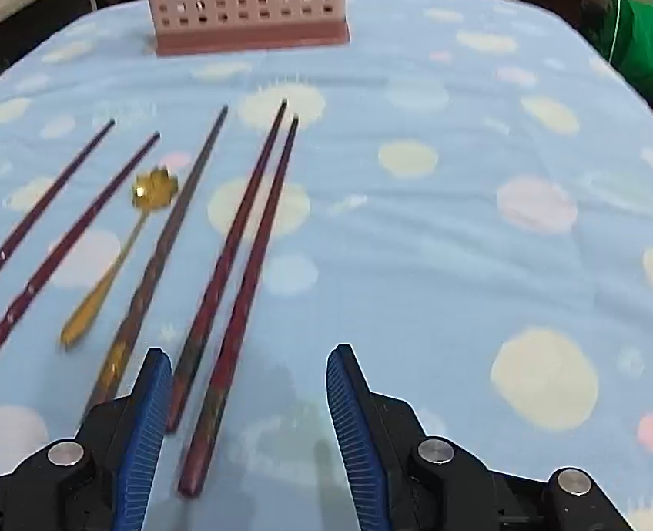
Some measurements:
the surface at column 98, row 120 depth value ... 31.9 cm.
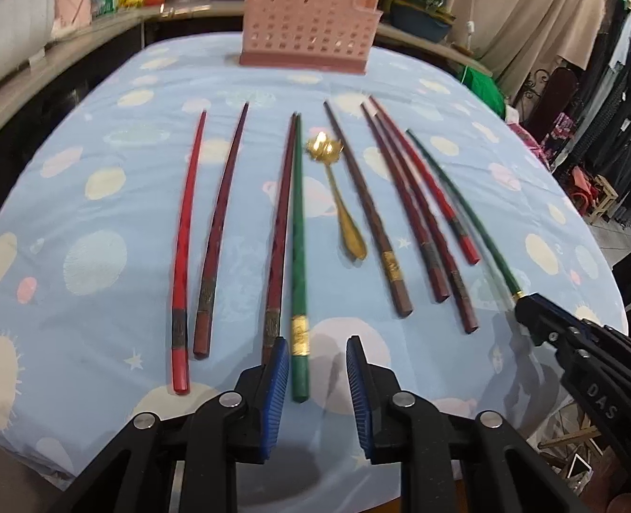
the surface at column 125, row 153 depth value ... 19.1 cm.
